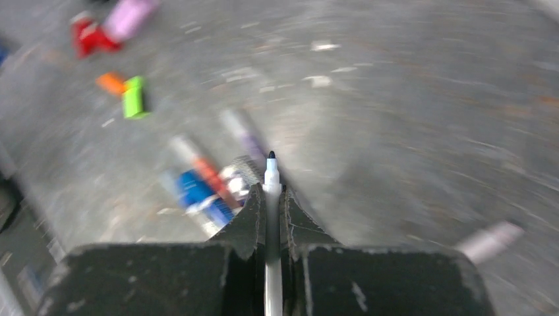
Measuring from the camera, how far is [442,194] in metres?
0.18

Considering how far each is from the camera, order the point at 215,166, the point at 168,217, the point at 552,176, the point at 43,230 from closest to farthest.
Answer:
the point at 552,176
the point at 215,166
the point at 168,217
the point at 43,230

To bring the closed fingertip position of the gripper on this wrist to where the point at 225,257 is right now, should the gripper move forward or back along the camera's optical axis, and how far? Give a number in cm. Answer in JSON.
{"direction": "back", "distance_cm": 11.4}

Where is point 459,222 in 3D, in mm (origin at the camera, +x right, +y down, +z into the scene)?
(111, 39, 173)

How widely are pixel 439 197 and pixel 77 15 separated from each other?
1.224 feet

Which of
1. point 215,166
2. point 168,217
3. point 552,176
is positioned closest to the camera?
point 552,176

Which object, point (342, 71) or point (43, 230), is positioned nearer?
point (342, 71)

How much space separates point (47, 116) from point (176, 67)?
0.19 metres

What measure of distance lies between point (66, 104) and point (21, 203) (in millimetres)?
147

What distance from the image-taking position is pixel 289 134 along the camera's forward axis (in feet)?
0.69

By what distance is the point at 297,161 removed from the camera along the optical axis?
0.690 feet

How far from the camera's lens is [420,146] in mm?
179

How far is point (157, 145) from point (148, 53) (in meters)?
0.09

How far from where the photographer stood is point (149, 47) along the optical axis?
0.26 meters

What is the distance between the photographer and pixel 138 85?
26.5 cm

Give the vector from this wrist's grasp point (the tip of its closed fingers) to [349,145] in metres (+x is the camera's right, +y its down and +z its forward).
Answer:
(0.051, -0.026, 0.046)

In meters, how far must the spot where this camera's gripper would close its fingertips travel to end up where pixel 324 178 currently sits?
0.06

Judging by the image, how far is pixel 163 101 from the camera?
25.5cm

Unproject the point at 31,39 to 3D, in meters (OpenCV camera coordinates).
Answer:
(-0.283, -0.138, 0.324)

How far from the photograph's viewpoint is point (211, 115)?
0.776 feet

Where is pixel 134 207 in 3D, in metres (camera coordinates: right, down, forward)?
(-0.138, 0.047, 0.274)

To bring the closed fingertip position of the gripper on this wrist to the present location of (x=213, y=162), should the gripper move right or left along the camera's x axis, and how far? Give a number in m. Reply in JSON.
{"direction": "left", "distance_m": 0.052}

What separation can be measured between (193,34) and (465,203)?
238 mm

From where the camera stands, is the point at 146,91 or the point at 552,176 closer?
the point at 552,176

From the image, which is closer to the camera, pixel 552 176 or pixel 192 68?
pixel 552 176

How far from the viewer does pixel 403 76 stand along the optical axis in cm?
18.1

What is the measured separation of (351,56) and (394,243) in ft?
0.42
